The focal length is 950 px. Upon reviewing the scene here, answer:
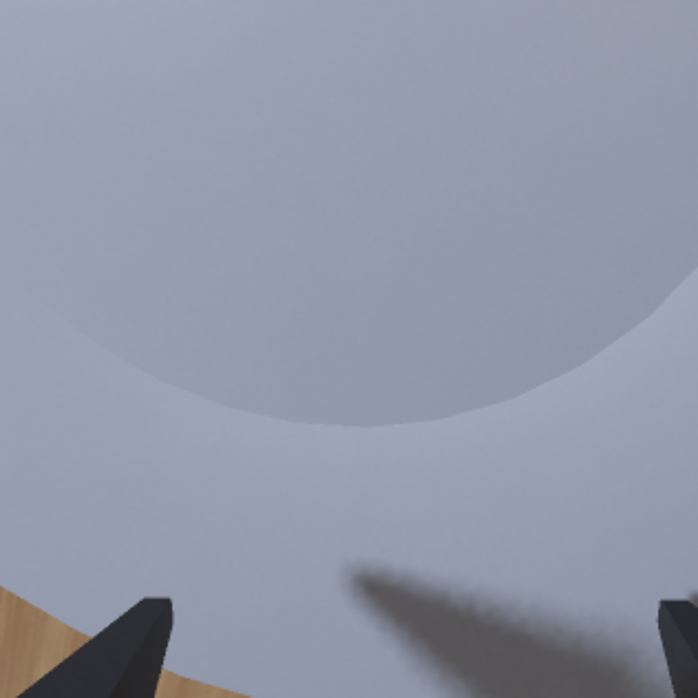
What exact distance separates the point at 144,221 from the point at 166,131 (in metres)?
0.015

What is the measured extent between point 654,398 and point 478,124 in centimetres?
4.4

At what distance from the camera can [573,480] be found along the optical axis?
13.4cm

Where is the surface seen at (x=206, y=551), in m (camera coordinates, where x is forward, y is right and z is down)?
(0.160, -0.024, 0.034)

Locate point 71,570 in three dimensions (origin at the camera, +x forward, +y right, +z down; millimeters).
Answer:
(170, -49, 39)

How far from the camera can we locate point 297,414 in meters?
0.151

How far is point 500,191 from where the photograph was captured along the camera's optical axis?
125mm

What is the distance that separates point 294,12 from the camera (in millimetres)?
124

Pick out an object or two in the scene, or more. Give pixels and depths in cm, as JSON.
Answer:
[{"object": "plate", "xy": [425, 188], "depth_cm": 12.8}]

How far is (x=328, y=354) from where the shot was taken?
0.144 meters

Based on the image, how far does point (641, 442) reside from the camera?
0.420ft

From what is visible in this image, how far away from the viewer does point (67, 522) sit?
0.548ft

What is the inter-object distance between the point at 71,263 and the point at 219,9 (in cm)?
4.9

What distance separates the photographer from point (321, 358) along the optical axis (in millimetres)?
145
